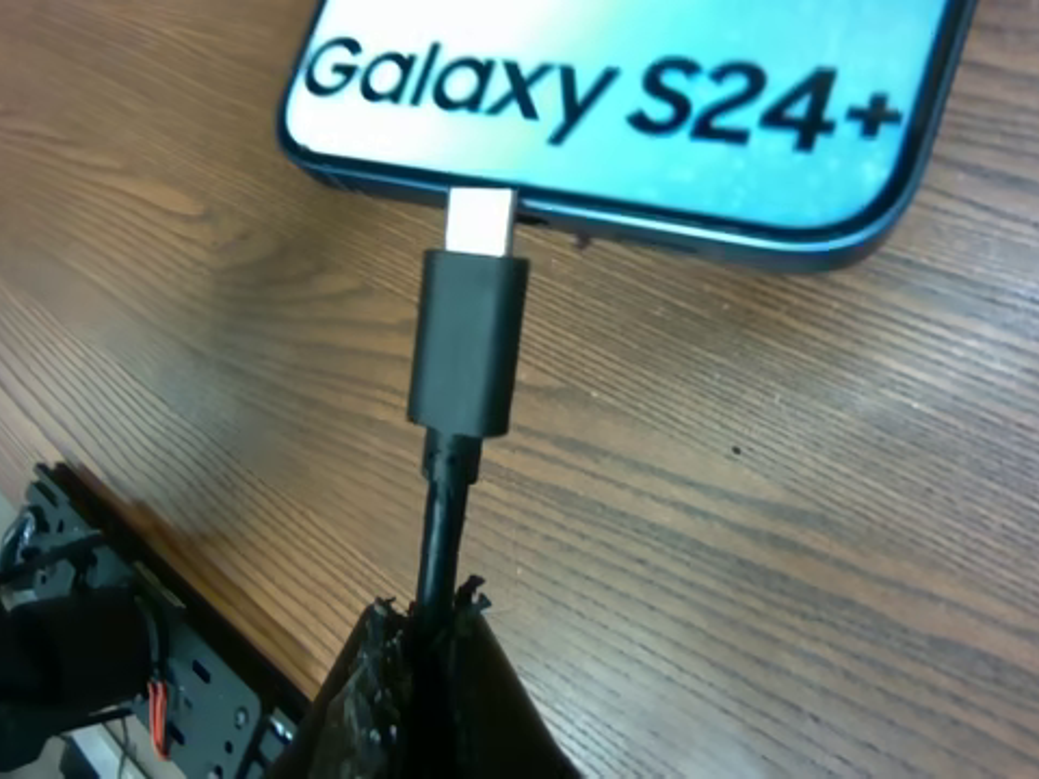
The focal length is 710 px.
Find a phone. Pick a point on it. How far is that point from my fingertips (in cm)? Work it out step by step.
Where the fingertips would meet: pixel (440, 644), depth: about 9.5 cm
Phone: pixel (700, 126), depth: about 7.0 cm
Forward = object depth - fingertip depth = 7.0 - 9.5 = -2.5 cm
Right of the fingertips: about 2.6 cm
Down from the fingertips: about -6.1 cm
Distance = sqrt(forward^2 + right^2 + down^2) = sqrt((-2.5)^2 + 2.6^2 + (-6.1)^2) = 7.1 cm
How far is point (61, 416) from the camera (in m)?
0.492
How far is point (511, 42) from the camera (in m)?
0.081
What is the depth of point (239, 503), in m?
0.394
